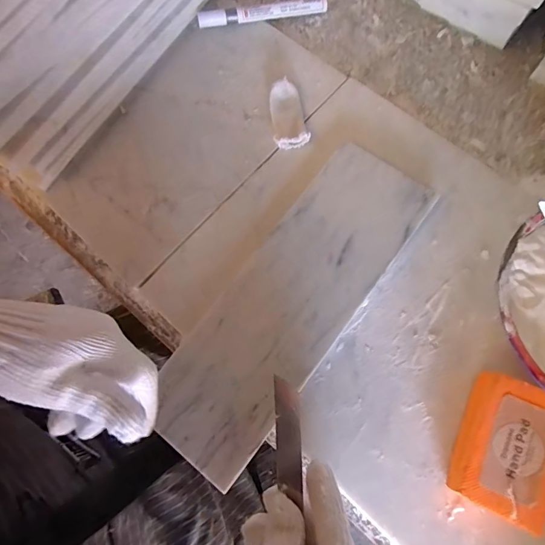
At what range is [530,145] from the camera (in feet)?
1.25

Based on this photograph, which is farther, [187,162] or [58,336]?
[187,162]

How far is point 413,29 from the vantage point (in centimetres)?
42.7

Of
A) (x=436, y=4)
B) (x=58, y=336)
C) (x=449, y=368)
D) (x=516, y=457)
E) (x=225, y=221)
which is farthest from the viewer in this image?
(x=436, y=4)

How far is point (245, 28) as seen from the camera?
16.70 inches

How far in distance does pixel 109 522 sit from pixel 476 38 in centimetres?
57.8

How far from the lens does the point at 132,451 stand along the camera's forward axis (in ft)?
1.22

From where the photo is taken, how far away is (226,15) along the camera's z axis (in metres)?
0.41

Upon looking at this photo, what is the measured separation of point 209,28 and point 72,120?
0.18 m

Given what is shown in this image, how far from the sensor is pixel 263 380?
31.4 cm

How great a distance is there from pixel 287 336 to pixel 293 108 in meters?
0.23

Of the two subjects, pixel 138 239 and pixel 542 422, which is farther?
pixel 138 239

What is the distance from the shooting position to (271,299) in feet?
1.09

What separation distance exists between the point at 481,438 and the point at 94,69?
456 millimetres

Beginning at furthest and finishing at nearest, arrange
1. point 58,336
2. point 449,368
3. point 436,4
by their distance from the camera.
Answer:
point 436,4 → point 449,368 → point 58,336

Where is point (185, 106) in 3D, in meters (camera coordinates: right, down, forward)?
(-0.091, -0.174, 0.405)

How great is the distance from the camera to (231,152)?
1.270 ft

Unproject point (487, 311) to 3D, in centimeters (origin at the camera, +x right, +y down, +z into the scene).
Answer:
(18.2, 3.3, 32.8)

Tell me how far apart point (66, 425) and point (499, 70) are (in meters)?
0.52

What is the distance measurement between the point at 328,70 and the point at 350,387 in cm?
32.3

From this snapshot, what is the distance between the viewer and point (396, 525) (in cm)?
29.1

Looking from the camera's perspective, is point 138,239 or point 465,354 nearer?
point 465,354

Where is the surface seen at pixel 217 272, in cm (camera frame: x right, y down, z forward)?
(-4.9, 0.0, 34.8)
